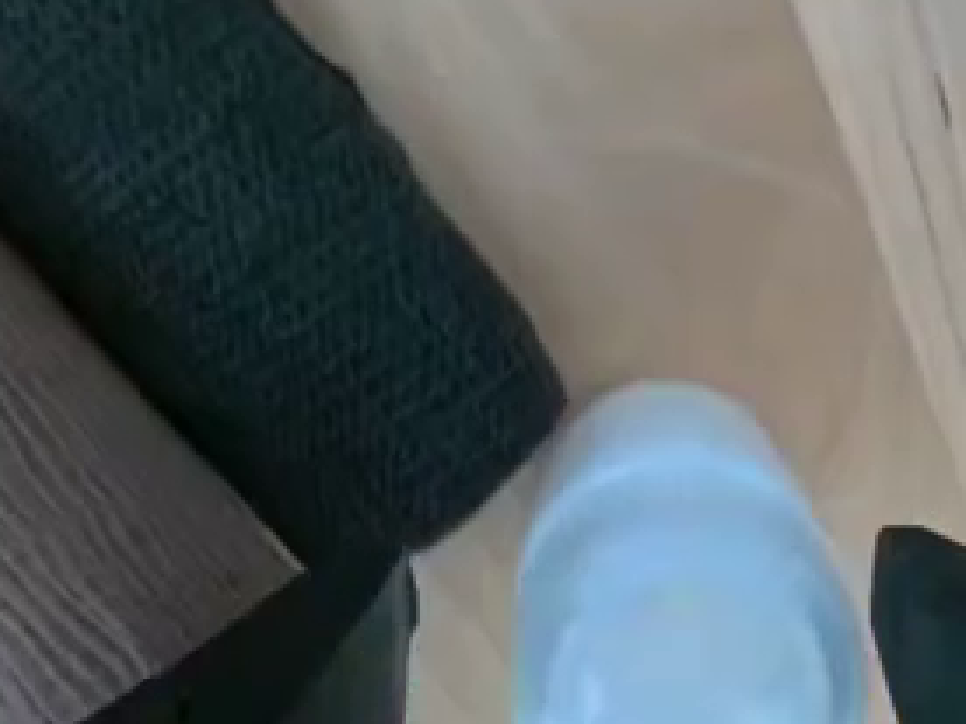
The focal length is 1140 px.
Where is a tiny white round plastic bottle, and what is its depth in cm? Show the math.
Pixel: (684, 620)
Opposite edges: (516, 617), (855, 617)
Size in the image = 855 − 516 = 339 px
Physical size ≈ 3.3 cm
Depth = focal length × physical size / size in the image = 1140 × 3.3 / 339 = 11.1 cm
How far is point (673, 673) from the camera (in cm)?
10.4
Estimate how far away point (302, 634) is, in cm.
8.1
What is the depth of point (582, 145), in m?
0.15
